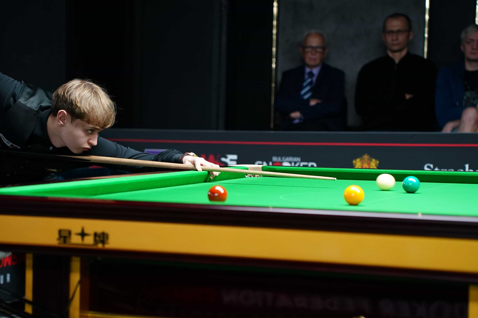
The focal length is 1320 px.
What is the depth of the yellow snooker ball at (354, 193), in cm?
352.0
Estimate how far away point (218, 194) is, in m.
3.45
